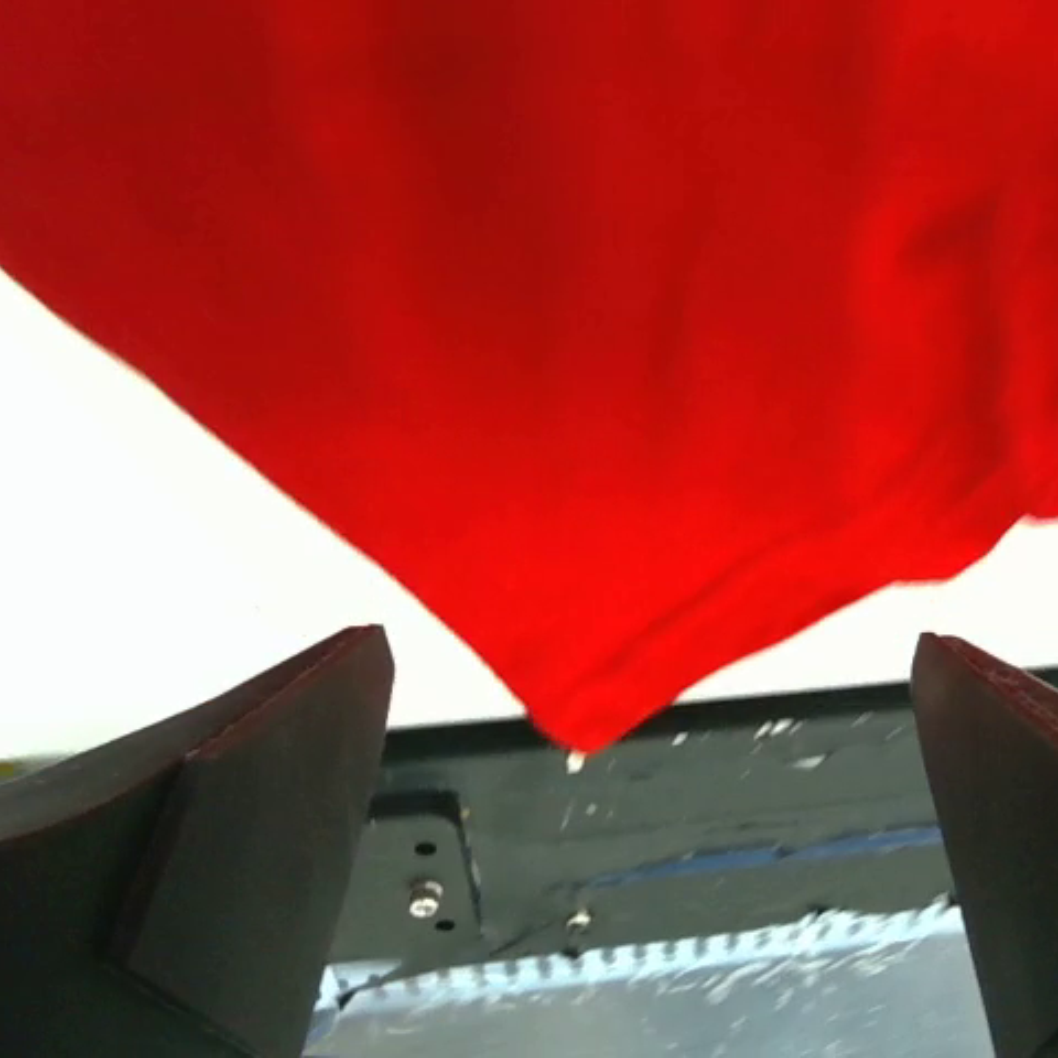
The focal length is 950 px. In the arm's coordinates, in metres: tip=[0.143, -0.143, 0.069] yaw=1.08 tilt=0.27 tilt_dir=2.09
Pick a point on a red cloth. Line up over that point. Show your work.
Red cloth: pixel (642, 287)
Spot straight below the gripper: (605, 439)
Offset right in the image ~ 0.008 m
Offset up in the image ~ 0.034 m
Image right, in the arm's axes = (cos(yaw), sin(yaw)) = (cos(1.08), sin(1.08)) = (0.471, 0.882)
Image up, in the arm's axes = (-sin(yaw), cos(yaw)) = (-0.882, 0.471)
Move = offset right * image right + offset up * image up = 0.008 * (0.471, 0.882) + 0.034 * (-0.882, 0.471) = (-0.026, 0.023) m
New position = tip + move = (0.143, -0.143) + (-0.026, 0.023) = (0.117, -0.120) m
Distance to move = sqrt((-0.026)**2 + 0.023**2) = 0.035 m
Lined up before the move (within 0.02 m)? 0.035 >= 0.02, so no
